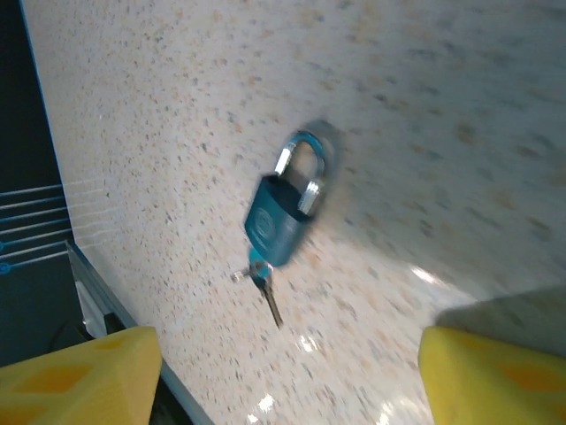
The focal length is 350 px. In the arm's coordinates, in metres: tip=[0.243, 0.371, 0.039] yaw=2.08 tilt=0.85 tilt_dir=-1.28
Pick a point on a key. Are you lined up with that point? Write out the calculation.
Key: at (272, 301)
Where the gripper would land, going straight down: (356, 305)
Error right in the image ≈ -0.041 m
Error up in the image ≈ -0.016 m
Image right, in the arm's axes = (cos(yaw), sin(yaw)) = (cos(2.08), sin(2.08)) = (-0.487, 0.873)
Image up, in the arm's axes = (-sin(yaw), cos(yaw)) = (-0.873, -0.487)
Move = error right · image right + error up · image up = -0.041 · (-0.487, 0.873) + (-0.016) · (-0.873, -0.487) = (0.034, -0.028) m
Goal = tip + move = (0.243, 0.371) + (0.034, -0.028) = (0.277, 0.343) m
Distance to move = √(0.034² + (-0.028)²) = 0.044 m
Lined up (within 0.02 m)? 0.044 ≥ 0.02, so no
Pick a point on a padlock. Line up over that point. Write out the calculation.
Padlock: at (279, 221)
Where the gripper would land, going straight down: (356, 305)
Error right in the image ≈ -0.023 m
Error up in the image ≈ 0.026 m
Image right, in the arm's axes = (cos(yaw), sin(yaw)) = (cos(2.08), sin(2.08)) = (-0.487, 0.873)
Image up, in the arm's axes = (-sin(yaw), cos(yaw)) = (-0.873, -0.487)
Move = error right · image right + error up · image up = -0.023 · (-0.487, 0.873) + 0.026 · (-0.873, -0.487) = (-0.011, -0.033) m
Goal = tip + move = (0.243, 0.371) + (-0.011, -0.033) = (0.232, 0.338) m
Distance to move = √((-0.011)² + (-0.033)²) = 0.035 m
Lined up already (within 0.02 m)? 0.035 ≥ 0.02, so no
